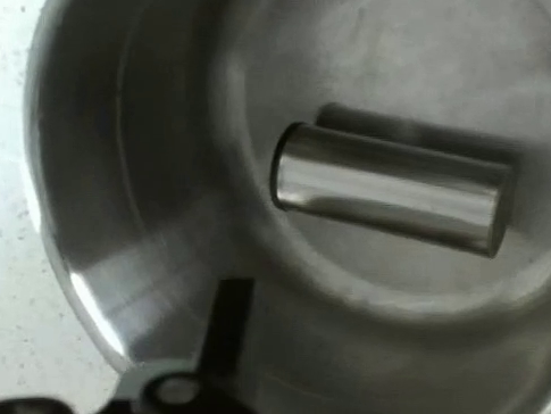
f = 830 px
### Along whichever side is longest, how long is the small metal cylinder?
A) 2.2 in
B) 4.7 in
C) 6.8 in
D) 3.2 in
D)

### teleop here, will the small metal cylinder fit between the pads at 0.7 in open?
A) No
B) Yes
A)

